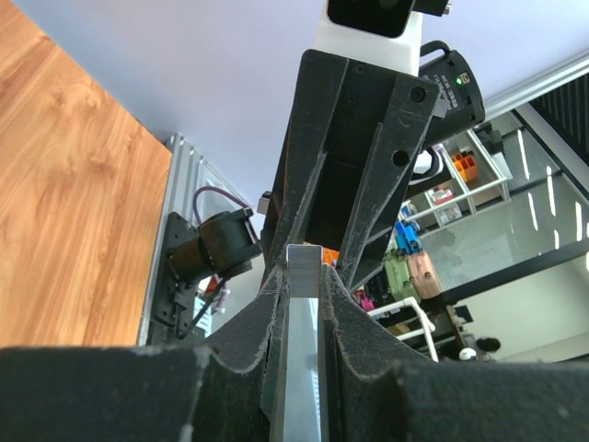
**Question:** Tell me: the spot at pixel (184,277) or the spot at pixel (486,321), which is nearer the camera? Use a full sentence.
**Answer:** Between the spot at pixel (184,277) and the spot at pixel (486,321), the lens is nearest to the spot at pixel (184,277).

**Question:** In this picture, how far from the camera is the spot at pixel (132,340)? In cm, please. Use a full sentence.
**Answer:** The depth of the spot at pixel (132,340) is 48.9 cm.

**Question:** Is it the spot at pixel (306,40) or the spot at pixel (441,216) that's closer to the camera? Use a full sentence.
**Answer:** Of the spot at pixel (306,40) and the spot at pixel (441,216), the shallower in depth is the spot at pixel (306,40).

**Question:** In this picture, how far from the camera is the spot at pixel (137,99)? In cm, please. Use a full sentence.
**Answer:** The depth of the spot at pixel (137,99) is 74.1 cm.

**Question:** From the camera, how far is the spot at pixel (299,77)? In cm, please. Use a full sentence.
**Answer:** The camera is separated from the spot at pixel (299,77) by 19.4 cm.

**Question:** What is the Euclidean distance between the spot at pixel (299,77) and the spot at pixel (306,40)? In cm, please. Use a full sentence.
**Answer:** Between the spot at pixel (299,77) and the spot at pixel (306,40), the distance is 55.7 cm.

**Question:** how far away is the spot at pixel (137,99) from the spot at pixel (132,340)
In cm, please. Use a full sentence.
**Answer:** The spot at pixel (132,340) and the spot at pixel (137,99) are 45.6 cm apart.

